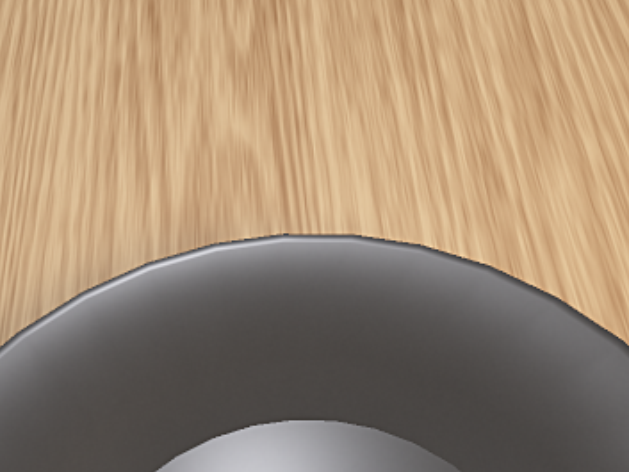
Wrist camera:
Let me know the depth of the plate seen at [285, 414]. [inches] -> Approximately 8.6 inches.
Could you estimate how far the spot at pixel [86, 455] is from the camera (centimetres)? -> Approximately 21.1 centimetres.
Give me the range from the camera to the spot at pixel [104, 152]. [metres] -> Approximately 0.283 metres.
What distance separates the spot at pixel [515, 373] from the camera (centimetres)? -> Approximately 21.1 centimetres.
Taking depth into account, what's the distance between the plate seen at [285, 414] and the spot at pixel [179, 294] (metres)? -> Approximately 0.045 metres.
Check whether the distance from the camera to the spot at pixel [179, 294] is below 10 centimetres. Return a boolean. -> False
